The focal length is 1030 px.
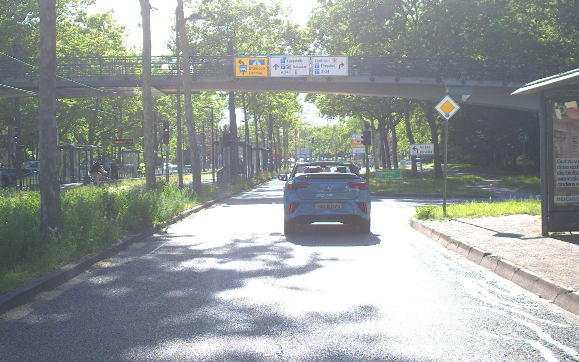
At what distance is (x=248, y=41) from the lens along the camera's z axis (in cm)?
6042

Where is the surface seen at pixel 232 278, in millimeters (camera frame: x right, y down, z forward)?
(-694, 1278, 13148)

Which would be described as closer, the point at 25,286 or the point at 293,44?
the point at 25,286

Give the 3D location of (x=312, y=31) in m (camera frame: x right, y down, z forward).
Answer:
(1.59, -9.13, 65.12)

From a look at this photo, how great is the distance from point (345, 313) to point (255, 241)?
8.76 m

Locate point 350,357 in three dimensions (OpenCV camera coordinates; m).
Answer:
(0.48, 1.37, 7.93)

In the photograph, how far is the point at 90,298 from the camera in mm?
11319

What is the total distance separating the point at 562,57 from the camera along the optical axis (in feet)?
207

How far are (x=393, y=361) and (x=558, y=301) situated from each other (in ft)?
12.5

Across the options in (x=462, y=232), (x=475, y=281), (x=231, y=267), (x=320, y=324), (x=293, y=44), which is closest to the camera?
(x=320, y=324)

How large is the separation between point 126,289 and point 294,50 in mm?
50753

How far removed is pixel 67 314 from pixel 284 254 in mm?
6723

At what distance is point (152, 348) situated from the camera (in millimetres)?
8284

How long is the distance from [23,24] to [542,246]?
5386 centimetres

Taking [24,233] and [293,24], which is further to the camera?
[293,24]

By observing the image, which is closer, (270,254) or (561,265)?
(561,265)

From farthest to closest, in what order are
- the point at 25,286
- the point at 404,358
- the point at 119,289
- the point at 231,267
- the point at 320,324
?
the point at 231,267, the point at 119,289, the point at 25,286, the point at 320,324, the point at 404,358

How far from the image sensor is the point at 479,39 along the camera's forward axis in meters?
56.9

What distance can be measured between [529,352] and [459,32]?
50.4m

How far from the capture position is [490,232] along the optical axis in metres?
18.3

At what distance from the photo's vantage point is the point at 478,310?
1036 centimetres

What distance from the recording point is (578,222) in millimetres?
16867

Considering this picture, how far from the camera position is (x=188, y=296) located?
37.8ft
